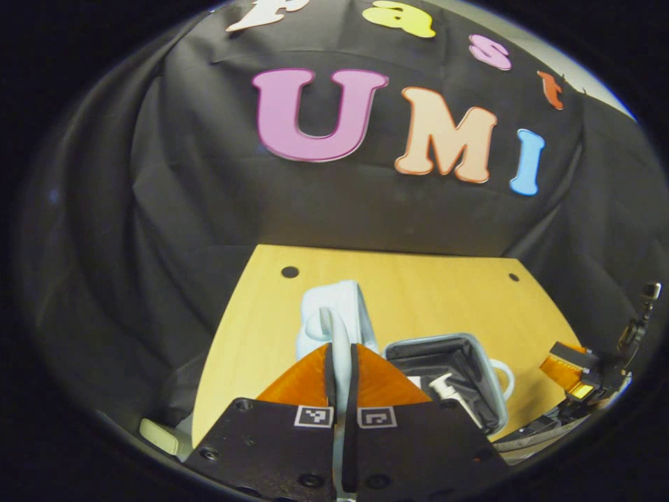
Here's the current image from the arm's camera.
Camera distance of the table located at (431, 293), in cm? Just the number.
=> 59.4
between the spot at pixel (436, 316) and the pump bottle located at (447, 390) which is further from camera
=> spot at pixel (436, 316)
